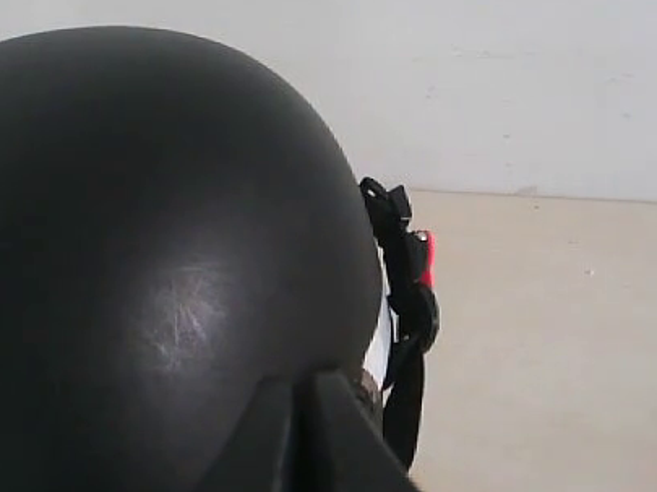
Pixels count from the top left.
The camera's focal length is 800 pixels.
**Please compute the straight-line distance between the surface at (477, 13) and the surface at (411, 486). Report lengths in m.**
I'd say 0.60 m.

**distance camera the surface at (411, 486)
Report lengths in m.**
Estimated at 0.09 m.

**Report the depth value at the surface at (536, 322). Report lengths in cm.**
The surface at (536, 322) sits about 65 cm away.

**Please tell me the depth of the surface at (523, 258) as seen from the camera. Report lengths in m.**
0.71 m from the camera.

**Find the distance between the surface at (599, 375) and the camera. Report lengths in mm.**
It's about 597 mm away.

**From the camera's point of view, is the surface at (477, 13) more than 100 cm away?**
No.

